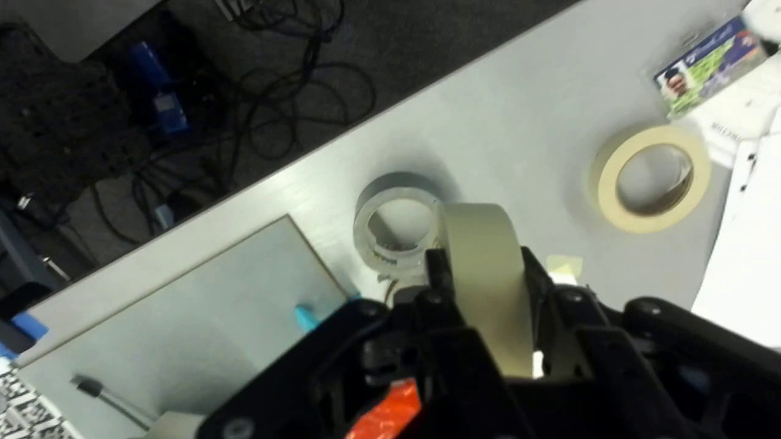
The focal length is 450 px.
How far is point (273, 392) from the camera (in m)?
0.090
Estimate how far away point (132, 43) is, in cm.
97.3
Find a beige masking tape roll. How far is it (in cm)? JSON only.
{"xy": [647, 220], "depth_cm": 49.2}
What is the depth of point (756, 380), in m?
0.094
